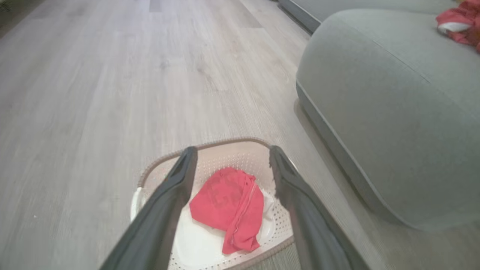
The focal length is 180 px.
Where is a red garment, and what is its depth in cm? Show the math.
Position in the image: (227, 203)
Edge pixels: (208, 179), (256, 234)
Span in pixels = √((256 − 208)² + (234 − 179)²) = 73 px
Real span ≈ 16.8 cm
Distance = focal length × real span / span in pixels = 180 × 16.8 / 73 = 41.4 cm
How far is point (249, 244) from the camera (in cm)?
39.1
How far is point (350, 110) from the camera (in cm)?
43.9
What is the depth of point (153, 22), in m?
1.123
